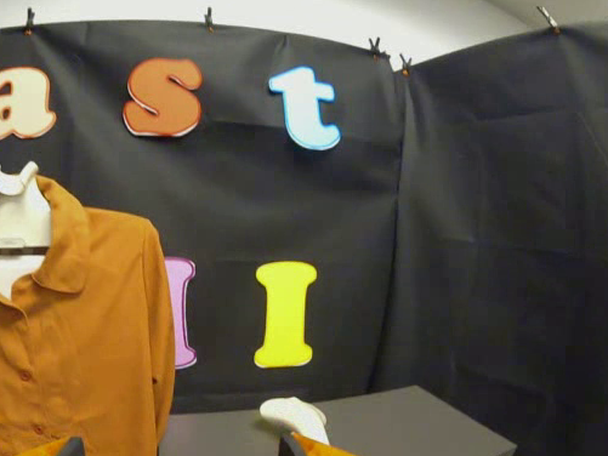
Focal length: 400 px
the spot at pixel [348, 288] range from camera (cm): 108.7
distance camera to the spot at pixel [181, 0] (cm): 97.5
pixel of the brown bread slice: Can't see any brown bread slice.
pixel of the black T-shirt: Not in the image.
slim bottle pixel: Not in this picture.
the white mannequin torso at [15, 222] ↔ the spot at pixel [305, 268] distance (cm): 72.8
